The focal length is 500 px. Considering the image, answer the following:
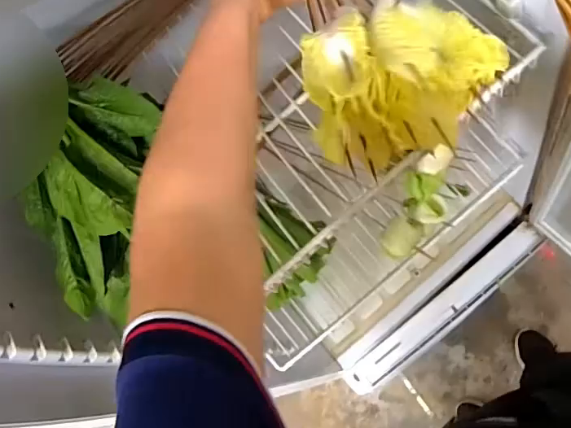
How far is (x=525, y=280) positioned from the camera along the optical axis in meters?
1.30

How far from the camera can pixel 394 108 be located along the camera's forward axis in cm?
37.1

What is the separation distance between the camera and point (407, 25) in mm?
349

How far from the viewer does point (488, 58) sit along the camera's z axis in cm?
33.8

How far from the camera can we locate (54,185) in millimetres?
359

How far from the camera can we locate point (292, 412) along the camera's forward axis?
4.715 ft

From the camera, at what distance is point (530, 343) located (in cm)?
122.6
